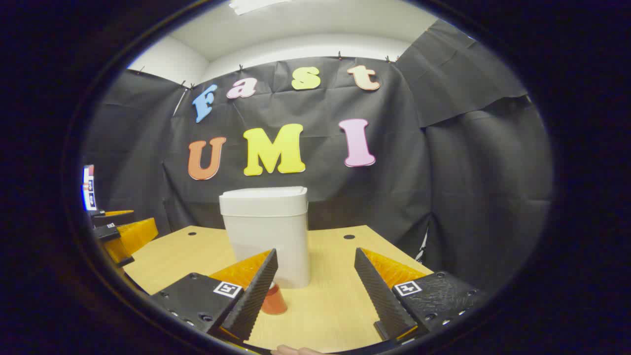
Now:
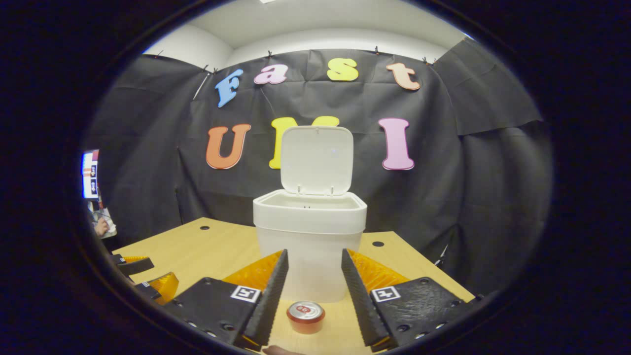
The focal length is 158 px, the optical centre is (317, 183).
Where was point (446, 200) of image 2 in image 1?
[415, 190]
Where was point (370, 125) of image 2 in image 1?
[332, 128]
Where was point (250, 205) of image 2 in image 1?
hidden
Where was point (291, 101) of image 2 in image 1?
[260, 112]
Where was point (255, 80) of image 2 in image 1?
[228, 94]
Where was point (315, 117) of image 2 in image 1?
[281, 125]
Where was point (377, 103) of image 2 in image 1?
[338, 106]
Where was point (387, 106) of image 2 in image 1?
[348, 108]
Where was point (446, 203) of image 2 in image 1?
[416, 194]
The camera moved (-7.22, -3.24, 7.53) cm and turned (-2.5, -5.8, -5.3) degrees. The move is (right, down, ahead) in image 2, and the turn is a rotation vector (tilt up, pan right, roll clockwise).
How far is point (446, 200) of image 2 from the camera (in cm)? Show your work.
Match in image 1: (415, 190)
Lens distortion: too large to triangulate
Estimated depth ≈ 63.3 cm
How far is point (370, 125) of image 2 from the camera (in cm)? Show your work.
Match in image 1: (332, 128)
Lens distortion: too large to triangulate
Estimated depth ≈ 69.9 cm
